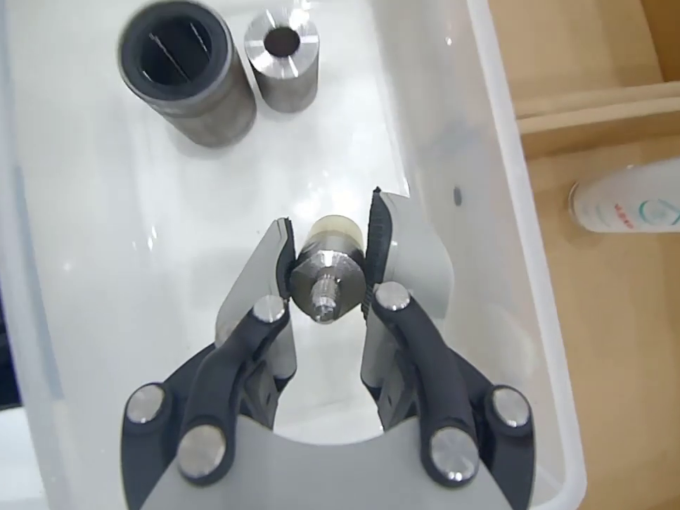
teleop here, will the smaller steel bushing at column 283, row 60 fit between the pads at 0.05 m open?
Answer: Yes.
What length does the smaller steel bushing at column 283, row 60 have? Roughly is fine.
Answer: 0.06 m.
How far does the camera sit from the smaller steel bushing at column 283, row 60? Roughly is fine.
Answer: 0.17 m.
